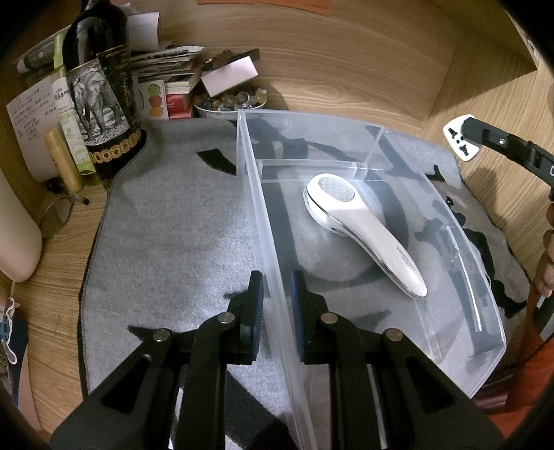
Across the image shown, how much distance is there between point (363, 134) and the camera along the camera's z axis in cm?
20.1

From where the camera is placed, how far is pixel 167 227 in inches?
6.68

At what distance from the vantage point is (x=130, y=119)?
15.6cm

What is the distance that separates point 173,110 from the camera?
21.5 centimetres

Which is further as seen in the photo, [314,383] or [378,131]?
[378,131]

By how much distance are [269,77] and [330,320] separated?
1.181 feet

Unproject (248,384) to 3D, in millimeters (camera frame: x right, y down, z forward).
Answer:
(-19, 104, 108)

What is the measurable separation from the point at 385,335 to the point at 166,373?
0.08 metres

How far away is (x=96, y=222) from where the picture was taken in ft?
0.56

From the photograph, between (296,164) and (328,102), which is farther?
(328,102)

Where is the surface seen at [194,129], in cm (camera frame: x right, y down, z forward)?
(-10.1, -11.5, 22.9)

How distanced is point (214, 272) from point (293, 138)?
142mm

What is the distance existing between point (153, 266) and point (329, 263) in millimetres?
144

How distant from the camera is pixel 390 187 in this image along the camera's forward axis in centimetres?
20.2

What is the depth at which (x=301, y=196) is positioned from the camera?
0.702 feet

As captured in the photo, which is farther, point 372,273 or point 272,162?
point 272,162

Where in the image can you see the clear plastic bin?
(346,265)

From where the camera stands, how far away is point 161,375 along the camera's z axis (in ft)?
0.15
